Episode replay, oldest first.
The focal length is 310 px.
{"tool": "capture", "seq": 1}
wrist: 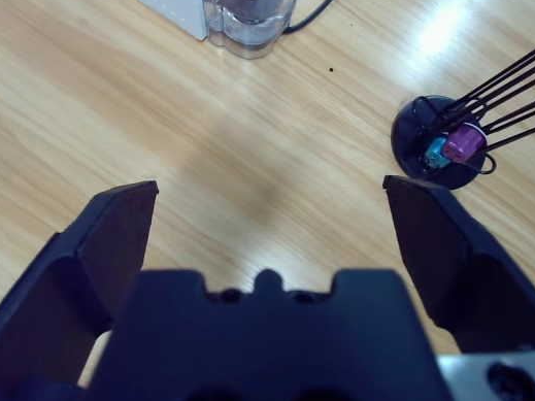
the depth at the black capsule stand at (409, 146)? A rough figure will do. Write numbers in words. Thirty-four centimetres.
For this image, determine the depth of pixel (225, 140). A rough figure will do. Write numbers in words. Thirty-three centimetres.
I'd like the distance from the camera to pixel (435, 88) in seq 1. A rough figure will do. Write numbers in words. Thirty-seven centimetres.
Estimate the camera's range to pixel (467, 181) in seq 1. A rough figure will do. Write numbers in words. Thirty-four centimetres.
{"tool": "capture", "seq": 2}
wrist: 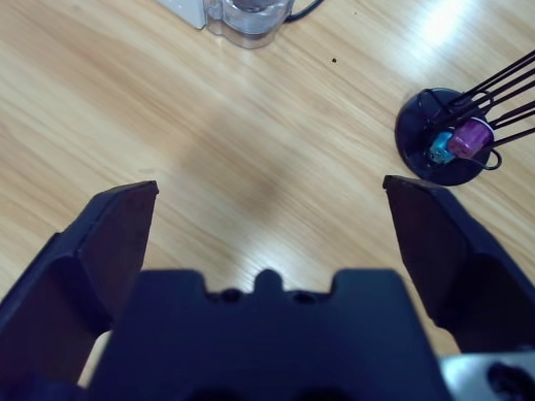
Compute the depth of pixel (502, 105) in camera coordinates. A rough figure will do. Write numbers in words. Thirty-six centimetres.
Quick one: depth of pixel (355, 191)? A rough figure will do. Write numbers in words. Thirty-three centimetres.
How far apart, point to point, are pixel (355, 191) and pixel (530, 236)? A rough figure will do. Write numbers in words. Twenty-two centimetres.
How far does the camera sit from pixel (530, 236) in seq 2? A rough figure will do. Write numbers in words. Thirty-five centimetres.
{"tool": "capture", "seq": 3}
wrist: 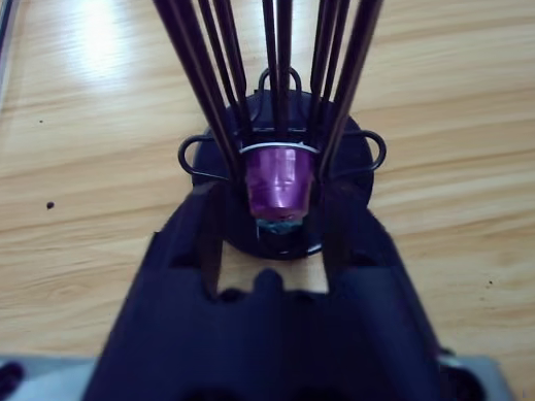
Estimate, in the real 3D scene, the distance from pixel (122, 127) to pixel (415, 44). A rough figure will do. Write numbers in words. Twenty-one centimetres.
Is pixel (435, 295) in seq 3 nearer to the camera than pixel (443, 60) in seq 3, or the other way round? Pixel (435, 295) in seq 3.
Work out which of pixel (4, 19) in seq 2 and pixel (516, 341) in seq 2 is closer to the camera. Pixel (516, 341) in seq 2.
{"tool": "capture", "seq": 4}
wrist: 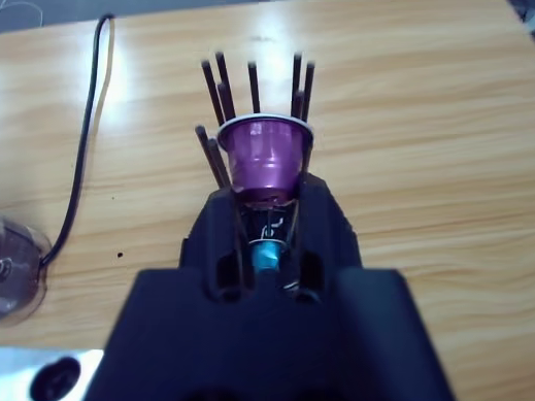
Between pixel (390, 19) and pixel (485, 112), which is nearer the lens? Pixel (485, 112).
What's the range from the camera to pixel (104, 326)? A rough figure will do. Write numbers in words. Twenty-eight centimetres.
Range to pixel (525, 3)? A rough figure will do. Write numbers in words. One hundred fifty-three centimetres.
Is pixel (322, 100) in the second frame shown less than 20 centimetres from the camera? No.
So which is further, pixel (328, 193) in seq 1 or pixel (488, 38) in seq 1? Pixel (488, 38) in seq 1.
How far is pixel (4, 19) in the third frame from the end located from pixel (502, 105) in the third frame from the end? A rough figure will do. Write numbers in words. Fifty-six centimetres.
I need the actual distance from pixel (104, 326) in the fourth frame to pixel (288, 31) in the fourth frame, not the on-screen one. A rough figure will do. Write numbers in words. Forty-two centimetres.
